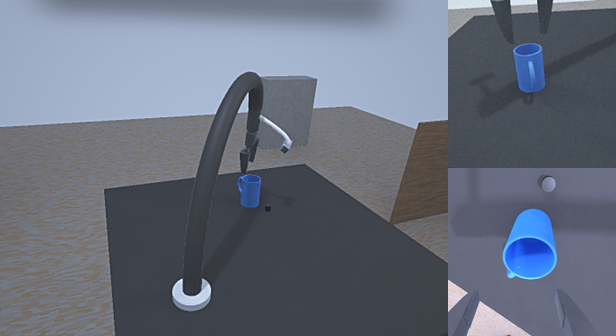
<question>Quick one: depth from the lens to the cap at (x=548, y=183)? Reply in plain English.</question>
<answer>The cap at (x=548, y=183) sits about 18.9 cm away.</answer>
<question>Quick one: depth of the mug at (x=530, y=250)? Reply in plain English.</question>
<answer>The mug at (x=530, y=250) sits about 23.7 cm away.</answer>
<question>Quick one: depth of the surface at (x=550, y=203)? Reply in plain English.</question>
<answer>The surface at (x=550, y=203) sits about 22.4 cm away.</answer>
